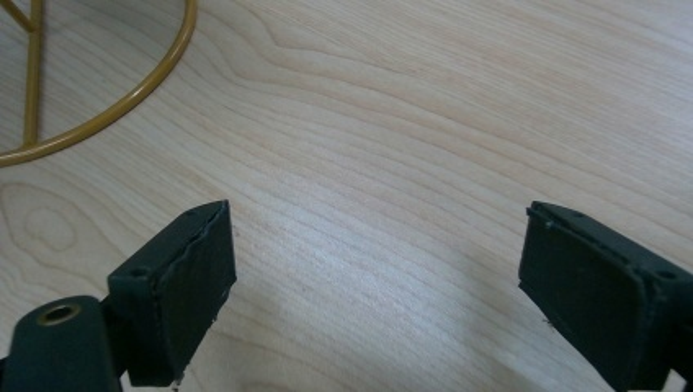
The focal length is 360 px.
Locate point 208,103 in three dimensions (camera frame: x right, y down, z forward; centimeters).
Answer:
(-6.0, -4.0, 15.4)

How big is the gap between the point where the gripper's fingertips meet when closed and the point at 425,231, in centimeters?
2.3

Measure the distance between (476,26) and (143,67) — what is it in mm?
158

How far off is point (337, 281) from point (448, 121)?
7.8cm

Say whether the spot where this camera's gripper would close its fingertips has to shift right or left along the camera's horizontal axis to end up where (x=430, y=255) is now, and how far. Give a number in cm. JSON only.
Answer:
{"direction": "right", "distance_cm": 2.0}

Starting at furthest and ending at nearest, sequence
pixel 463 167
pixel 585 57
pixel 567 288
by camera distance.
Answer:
pixel 585 57, pixel 463 167, pixel 567 288

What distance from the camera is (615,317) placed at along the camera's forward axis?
65 millimetres

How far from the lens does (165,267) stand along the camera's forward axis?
0.209ft

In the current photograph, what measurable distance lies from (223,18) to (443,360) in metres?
0.18

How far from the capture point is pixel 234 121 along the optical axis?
14.9 centimetres

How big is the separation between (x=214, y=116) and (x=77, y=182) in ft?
0.19

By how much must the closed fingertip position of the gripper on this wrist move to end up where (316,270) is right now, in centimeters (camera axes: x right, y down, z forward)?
(-1.9, 1.9, 0.7)

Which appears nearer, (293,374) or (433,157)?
(293,374)

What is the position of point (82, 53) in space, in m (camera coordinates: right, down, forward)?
(-0.128, -0.069, 0.171)

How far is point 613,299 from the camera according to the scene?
65 millimetres

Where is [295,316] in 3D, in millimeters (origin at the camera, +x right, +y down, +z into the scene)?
(-16, 38, 113)

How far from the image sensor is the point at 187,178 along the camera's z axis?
0.14 m

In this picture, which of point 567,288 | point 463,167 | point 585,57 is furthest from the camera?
point 585,57

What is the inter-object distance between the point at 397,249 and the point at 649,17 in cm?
16.7

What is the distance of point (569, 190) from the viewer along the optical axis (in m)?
0.13

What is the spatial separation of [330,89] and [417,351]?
0.11m

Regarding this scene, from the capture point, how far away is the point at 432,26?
169 millimetres

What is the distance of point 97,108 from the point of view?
0.15 m

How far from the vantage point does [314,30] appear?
0.561 ft

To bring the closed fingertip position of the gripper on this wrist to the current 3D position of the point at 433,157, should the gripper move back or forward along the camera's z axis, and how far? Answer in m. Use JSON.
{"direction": "forward", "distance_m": 0.025}

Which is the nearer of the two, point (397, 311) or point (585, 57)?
point (397, 311)
